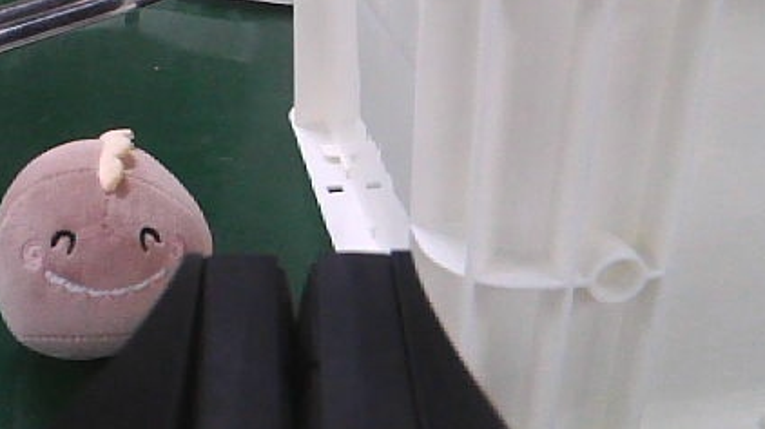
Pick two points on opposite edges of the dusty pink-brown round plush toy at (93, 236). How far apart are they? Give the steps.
True span ≈ 7.8 cm
Endpoints: (6, 323), (164, 166)
Span in pixels = √((164 - 6)² + (323 - 166)²) = 223 px
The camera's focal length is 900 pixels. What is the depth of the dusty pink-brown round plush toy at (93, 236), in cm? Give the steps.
Depth = focal length · true span / span in pixels = 900 · 7.8 / 223 = 31.5 cm
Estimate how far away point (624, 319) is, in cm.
25.2
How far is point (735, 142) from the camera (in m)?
0.238
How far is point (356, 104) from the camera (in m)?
0.471
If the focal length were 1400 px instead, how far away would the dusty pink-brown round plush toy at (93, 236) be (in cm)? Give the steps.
Depth = focal length · true span / span in pixels = 1400 · 7.8 / 223 = 49.0 cm
